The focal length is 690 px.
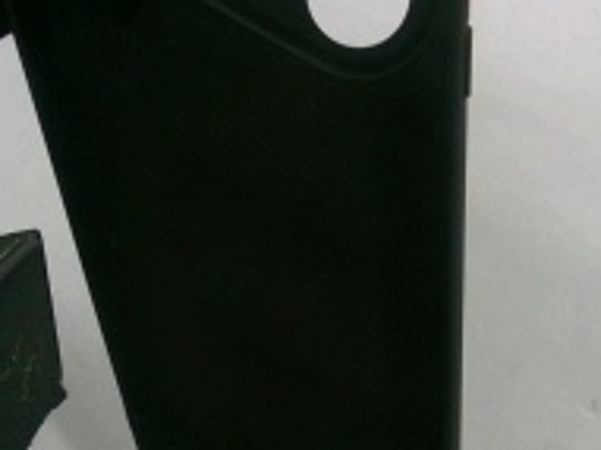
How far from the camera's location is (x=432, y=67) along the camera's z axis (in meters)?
0.110

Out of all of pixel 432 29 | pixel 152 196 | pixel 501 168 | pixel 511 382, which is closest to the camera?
pixel 432 29

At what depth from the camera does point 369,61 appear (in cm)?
11.3

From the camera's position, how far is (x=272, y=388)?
145 mm

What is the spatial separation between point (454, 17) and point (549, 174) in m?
0.187

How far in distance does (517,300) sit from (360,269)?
0.416 feet

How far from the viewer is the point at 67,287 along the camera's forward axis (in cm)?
28.3

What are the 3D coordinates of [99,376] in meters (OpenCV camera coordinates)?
(-0.074, 0.056, 0.248)

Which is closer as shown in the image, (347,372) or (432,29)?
(432,29)

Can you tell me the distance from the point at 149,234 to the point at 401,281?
4.9 centimetres

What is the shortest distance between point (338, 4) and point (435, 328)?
0.999ft

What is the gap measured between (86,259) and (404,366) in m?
0.068

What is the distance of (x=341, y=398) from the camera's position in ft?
0.469

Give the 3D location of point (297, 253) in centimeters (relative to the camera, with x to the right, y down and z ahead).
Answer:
(-0.1, 0.6, 12.9)

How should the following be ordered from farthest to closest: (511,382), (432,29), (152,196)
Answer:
(511,382) > (152,196) > (432,29)

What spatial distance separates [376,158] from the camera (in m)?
0.118

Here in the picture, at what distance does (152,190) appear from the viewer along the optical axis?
0.424ft

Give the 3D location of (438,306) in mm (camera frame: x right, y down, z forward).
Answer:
(26, 16, 128)

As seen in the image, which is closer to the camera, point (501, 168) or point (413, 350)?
point (413, 350)

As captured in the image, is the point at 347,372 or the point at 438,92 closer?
the point at 438,92

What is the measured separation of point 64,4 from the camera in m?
0.117

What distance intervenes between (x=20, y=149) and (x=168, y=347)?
25.1 centimetres

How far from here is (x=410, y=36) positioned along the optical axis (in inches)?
4.30
